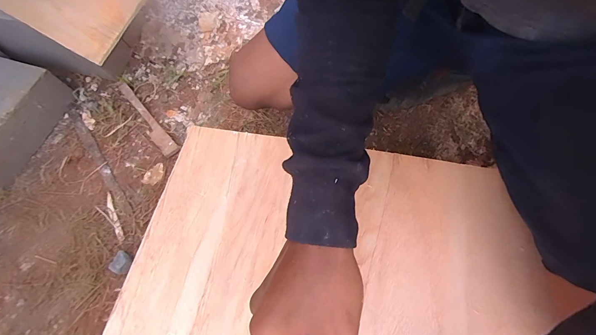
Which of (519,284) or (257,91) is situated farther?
(257,91)

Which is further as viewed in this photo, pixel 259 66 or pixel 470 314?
pixel 259 66

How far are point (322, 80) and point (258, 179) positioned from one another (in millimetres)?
212

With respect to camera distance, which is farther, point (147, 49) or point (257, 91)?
point (147, 49)

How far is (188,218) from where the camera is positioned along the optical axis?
0.393m

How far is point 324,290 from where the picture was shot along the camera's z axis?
20.2 centimetres

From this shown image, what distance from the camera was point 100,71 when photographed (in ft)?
2.494

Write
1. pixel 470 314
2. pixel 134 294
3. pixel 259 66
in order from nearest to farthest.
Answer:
pixel 470 314 → pixel 134 294 → pixel 259 66

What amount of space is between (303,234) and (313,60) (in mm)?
138

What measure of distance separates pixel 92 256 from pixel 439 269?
63.5 centimetres

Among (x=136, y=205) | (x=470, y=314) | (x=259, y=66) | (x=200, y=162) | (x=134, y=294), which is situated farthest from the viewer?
(x=136, y=205)

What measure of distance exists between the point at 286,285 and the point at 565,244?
29.4 cm

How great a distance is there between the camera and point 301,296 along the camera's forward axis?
0.202 metres

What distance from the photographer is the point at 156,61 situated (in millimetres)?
789

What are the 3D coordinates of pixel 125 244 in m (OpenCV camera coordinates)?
(-0.353, 0.157, 0.613)

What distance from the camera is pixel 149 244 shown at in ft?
1.252

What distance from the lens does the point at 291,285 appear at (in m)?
0.207

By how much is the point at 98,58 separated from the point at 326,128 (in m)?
0.544

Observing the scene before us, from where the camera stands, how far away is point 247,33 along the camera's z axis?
76.1 cm

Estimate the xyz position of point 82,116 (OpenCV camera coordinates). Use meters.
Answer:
(-0.535, -0.127, 0.750)

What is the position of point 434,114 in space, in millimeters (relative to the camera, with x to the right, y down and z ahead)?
(288, -111, 627)

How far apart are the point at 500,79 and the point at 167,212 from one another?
1.521ft

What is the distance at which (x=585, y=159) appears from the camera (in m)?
0.306
